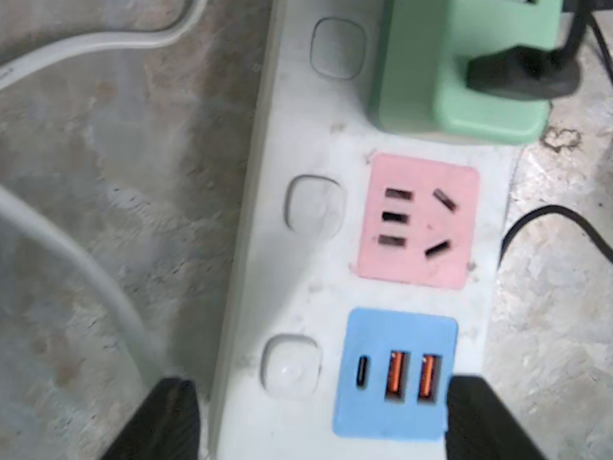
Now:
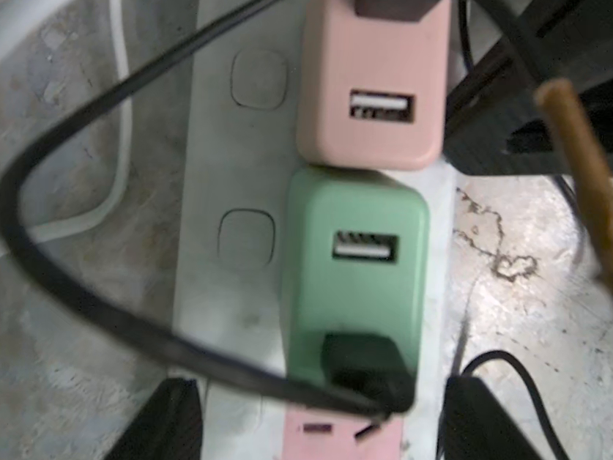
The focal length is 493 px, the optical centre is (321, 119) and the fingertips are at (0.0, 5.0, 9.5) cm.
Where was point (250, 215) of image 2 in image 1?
[343, 25]
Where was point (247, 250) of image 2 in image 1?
[338, 58]
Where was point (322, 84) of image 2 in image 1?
out of view
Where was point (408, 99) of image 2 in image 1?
out of view
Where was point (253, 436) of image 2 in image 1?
[331, 241]
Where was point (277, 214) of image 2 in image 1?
[370, 25]
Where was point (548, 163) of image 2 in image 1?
out of view
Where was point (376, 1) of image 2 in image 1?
out of view
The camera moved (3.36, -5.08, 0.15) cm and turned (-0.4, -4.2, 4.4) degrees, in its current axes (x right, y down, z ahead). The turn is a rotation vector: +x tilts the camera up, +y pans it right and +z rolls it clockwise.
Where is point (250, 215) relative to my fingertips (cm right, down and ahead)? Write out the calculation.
Match in image 1: (343, 25)
Lens distortion: small
Without the rotation = (343, 25) rotated by (0.4, 4.2, -4.4) degrees = (372, 18)
Parallax in y = 18 - 215 = -197 px
Pixels from centre = 18 - 119 = -101 px
Depth = (focal length * move down - pixels from centre * move ahead) / parallax = (493 * (-5.08) - (-101) * 0.15) / (-197) = (-2504.44 - (-15.15)) / (-197) = -2489.29 / (-197) = 12.6 cm
Right of the camera ~ -1.8 cm
Down from the camera ~ 2.3 cm
From the fingertips = (right, down, depth) - fingertips = (-1.8, 2.3, 12.6) - (0.0, 5.0, 9.5) = (-1.8, -2.7, 3.1) cm
Between the fingers? no
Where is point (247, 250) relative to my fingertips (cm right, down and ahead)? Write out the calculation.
Match in image 1: (338, 58)
Lens distortion: small
Without the rotation = (338, 58) rotated by (0.4, 4.2, -4.4) degrees = (369, 52)
Parallax in y = 52 - 250 = -198 px
Pixels from centre = 52 - 119 = -67 px
Depth = (focal length * move down - pixels from centre * move ahead) / parallax = (493 * (-5.08) - (-67) * 0.15) / (-198) = (-2504.44 - (-10.05)) / (-198) = -2494.39 / (-198) = 12.6 cm
Right of the camera ~ -1.9 cm
Down from the camera ~ 3.1 cm
From the fingertips = (right, down, depth) - fingertips = (-1.9, 3.1, 12.6) - (0.0, 5.0, 9.5) = (-1.9, -1.9, 3.1) cm
Between the fingers? no
